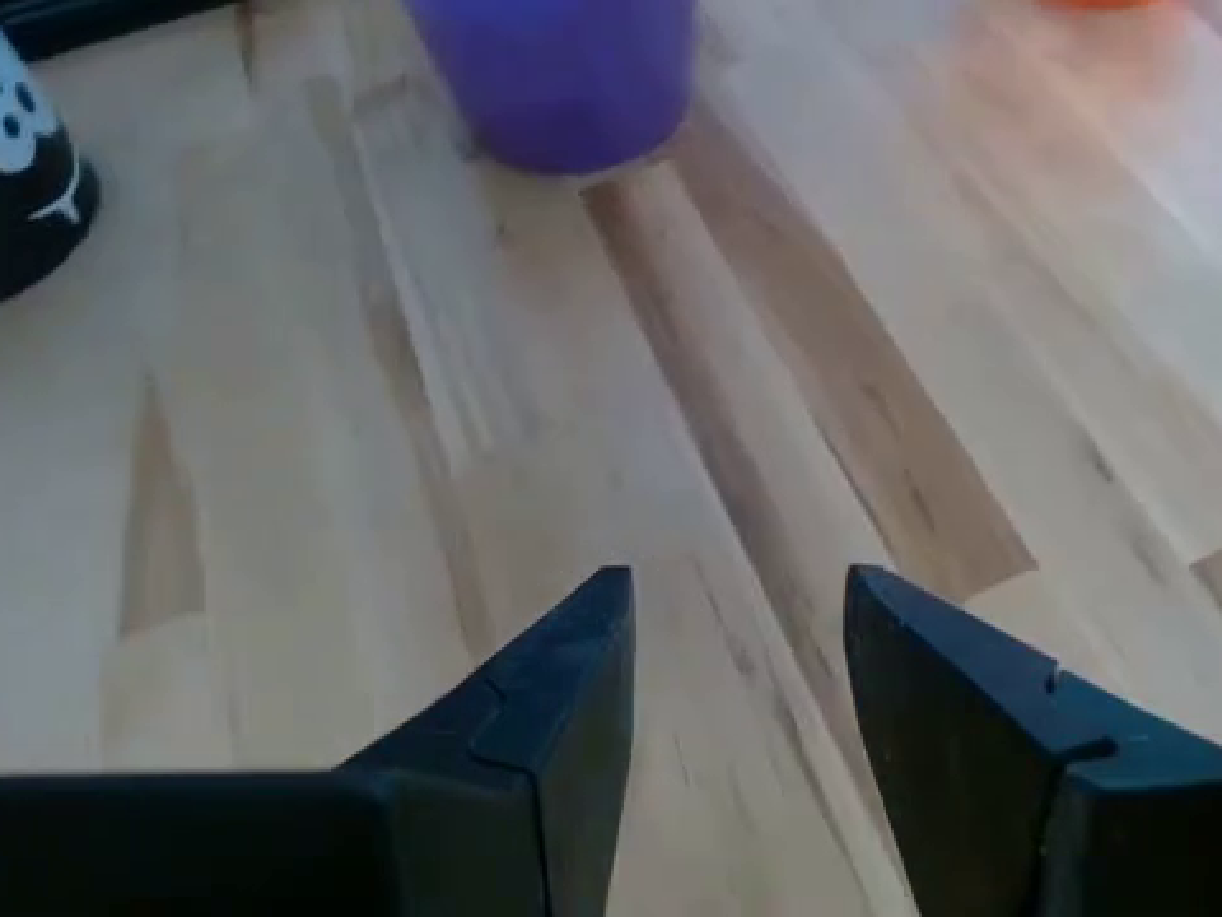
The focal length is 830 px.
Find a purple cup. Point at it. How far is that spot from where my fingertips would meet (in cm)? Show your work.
Where the fingertips would meet: pixel (755, 599), depth ≈ 10.9 cm
Purple cup: pixel (566, 72), depth ≈ 32.5 cm
Ahead = object depth - fingertip depth = 32.5 - 10.9 = 21.6 cm
Right of the fingertips ≈ -5.4 cm
Down from the fingertips ≈ -17.1 cm
Total distance = sqrt(ahead^2 + right^2 + down^2) = sqrt(21.6^2 + (-5.4)^2 + (-17.1)^2) = 28.1 cm
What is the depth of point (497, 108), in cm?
34.7
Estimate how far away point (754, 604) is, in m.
0.277
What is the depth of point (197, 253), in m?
0.369
